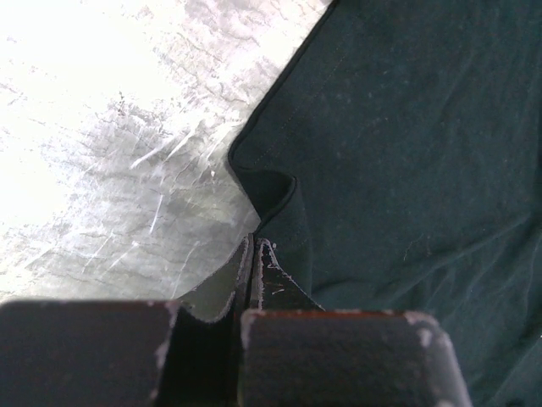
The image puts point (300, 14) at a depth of 17.1 cm.
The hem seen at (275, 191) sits 18.7 cm from the camera.
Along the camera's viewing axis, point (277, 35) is 16.8 cm out.
